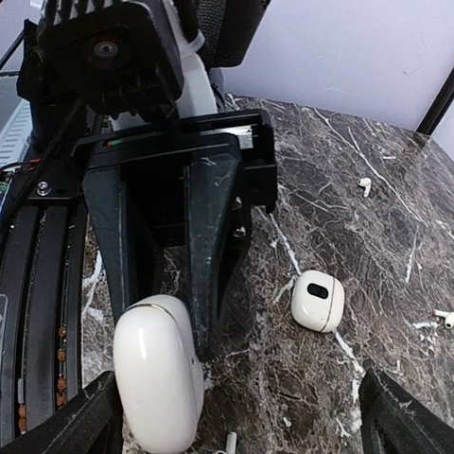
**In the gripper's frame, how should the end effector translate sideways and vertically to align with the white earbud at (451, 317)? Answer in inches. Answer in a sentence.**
The sideways and vertical offset from the gripper's axis to the white earbud at (451, 317) is 8.9 inches right and 5.0 inches down.

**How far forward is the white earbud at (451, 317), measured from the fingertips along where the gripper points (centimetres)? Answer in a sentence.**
In the gripper's forward direction, the gap from the tips to the white earbud at (451, 317) measures 16.1 centimetres.

